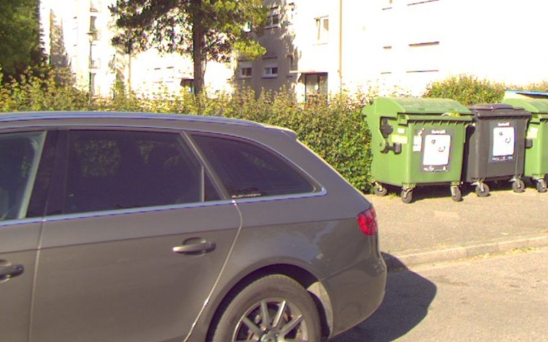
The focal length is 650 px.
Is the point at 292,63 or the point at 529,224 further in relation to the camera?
the point at 292,63

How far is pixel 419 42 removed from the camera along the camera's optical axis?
84.5ft

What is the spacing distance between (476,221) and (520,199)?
187cm

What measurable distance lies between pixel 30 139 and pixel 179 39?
99.0 feet

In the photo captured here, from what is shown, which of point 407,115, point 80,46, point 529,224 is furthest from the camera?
point 80,46

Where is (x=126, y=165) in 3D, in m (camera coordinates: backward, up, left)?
(-4.25, 0.04, 0.96)

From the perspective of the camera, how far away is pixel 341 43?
96.0ft

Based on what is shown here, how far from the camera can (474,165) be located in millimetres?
9856

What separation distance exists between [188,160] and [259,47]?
1072 inches

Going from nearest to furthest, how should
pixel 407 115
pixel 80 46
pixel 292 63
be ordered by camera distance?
pixel 407 115
pixel 292 63
pixel 80 46

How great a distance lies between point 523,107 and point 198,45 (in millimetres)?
23685

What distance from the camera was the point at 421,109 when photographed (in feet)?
29.6

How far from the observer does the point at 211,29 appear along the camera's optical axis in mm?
31573

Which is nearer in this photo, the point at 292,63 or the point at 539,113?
the point at 539,113

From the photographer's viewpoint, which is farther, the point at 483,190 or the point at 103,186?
the point at 483,190

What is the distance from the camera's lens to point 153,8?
28352 millimetres

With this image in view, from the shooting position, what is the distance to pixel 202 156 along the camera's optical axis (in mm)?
3268

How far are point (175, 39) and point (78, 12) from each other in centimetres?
3347

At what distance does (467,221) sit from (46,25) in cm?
6727

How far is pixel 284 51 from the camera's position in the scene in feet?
112

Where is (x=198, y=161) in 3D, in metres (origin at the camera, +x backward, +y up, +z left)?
(-3.31, 0.05, 0.39)

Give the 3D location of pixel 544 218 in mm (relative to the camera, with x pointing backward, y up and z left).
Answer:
(-8010, -532, -3263)

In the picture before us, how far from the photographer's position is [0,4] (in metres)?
19.5
